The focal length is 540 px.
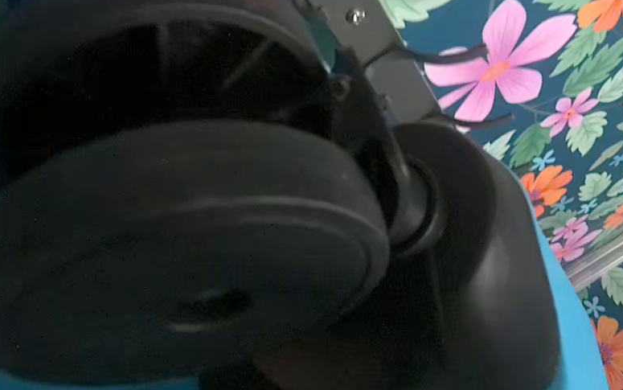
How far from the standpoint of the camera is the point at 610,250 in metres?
0.832

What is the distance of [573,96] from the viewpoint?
18.30 inches

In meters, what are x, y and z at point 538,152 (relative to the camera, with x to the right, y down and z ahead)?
(0.233, -0.040, 0.521)

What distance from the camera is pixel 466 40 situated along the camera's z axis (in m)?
0.373

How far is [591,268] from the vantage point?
0.848 m

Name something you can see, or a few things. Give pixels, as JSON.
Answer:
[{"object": "black caster wheel", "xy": [178, 254]}]

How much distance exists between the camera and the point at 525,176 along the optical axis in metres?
0.550

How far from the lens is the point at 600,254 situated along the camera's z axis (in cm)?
83.7

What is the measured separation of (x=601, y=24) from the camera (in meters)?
0.400

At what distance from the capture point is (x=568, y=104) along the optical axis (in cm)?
47.2
